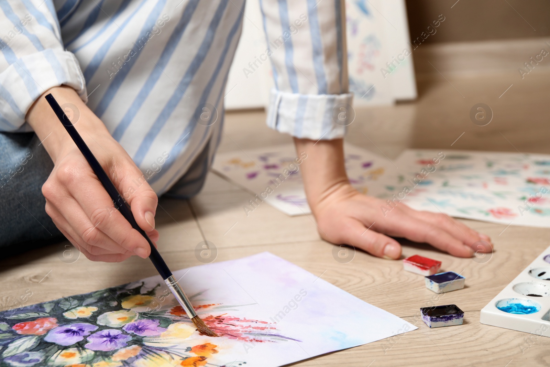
camera to the blue paint pan at <444, 281> distance pls
In metres, please.
=> 0.608 m
Given the blurred painted paper at <290, 180> and the paintbrush at <130, 219>, return the one farther from the camera.
=> The blurred painted paper
Relative to the watercolor paint pan at <442, 316>, how far back does the spot at <529, 208> sit, in metres?
=> 0.209 m
please estimate depth for the spot at <54, 146>
In metres, please.
=> 0.594 m
